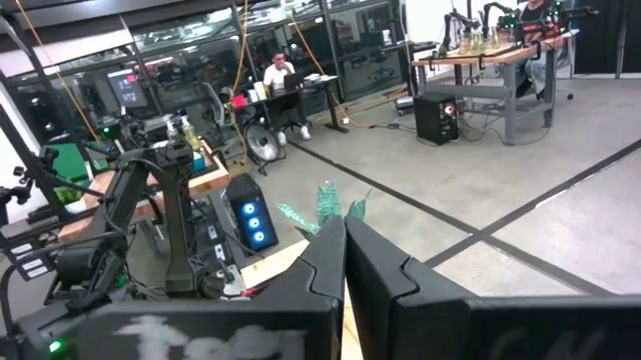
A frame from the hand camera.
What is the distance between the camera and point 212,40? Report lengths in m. 4.615 metres
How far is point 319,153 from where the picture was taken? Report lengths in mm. 4087 millimetres
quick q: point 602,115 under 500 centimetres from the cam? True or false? True
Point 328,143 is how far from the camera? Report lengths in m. 4.360 metres
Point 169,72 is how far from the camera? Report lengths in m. 4.533 metres
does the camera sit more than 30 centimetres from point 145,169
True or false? True
